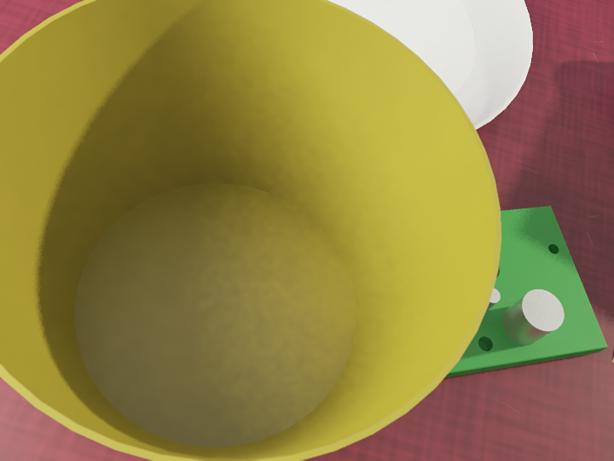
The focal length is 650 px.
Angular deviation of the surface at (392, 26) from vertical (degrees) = 90
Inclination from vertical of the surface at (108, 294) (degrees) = 90
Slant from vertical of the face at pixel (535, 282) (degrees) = 90
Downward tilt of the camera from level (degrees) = 61
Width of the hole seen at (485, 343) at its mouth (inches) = 0.3
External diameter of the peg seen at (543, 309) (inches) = 0.9
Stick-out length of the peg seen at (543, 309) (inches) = 0.9
